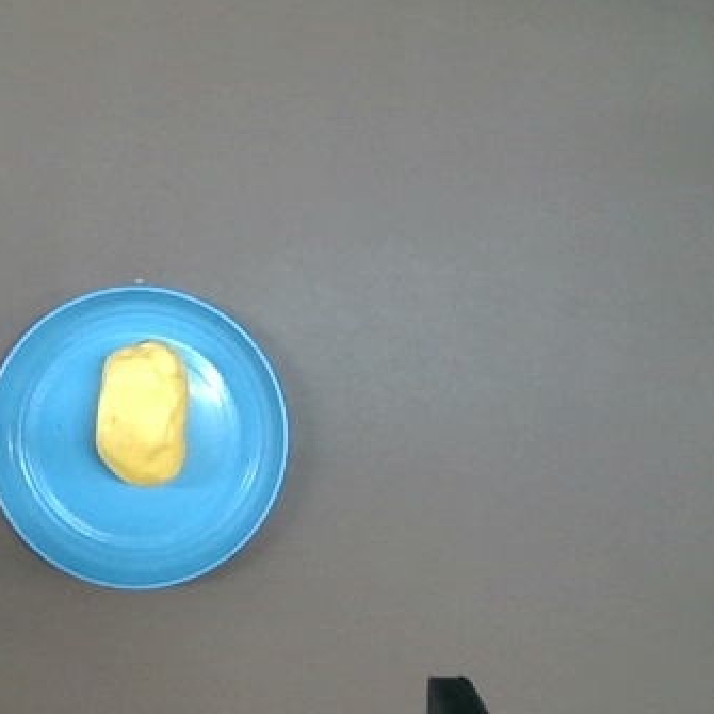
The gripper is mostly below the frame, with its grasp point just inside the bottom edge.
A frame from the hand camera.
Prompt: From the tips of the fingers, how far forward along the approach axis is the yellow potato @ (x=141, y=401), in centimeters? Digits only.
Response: 34.5

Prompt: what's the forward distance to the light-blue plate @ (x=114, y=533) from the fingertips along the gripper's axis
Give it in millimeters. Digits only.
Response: 383

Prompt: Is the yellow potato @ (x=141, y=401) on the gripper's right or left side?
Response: left

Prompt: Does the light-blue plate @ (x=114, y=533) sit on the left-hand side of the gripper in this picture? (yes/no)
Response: Yes.

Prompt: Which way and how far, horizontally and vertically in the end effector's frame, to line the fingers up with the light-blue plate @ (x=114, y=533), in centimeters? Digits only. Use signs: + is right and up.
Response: (-7.0, -7.9)

